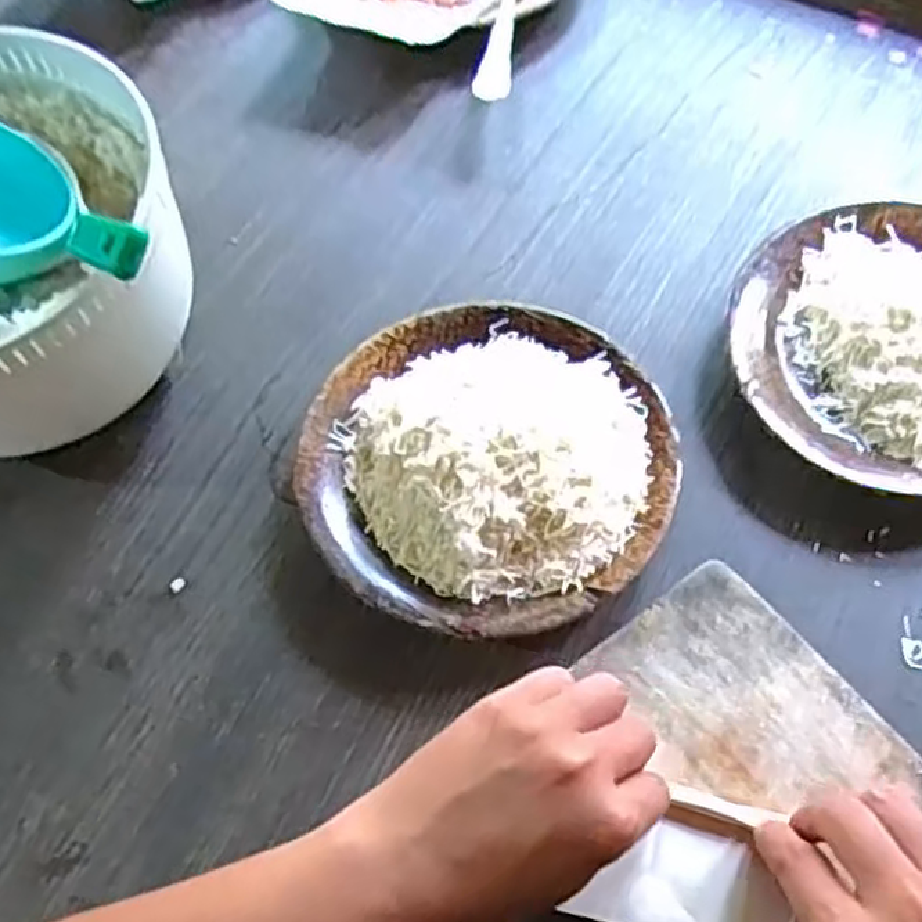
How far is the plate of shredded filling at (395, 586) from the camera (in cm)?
47.9
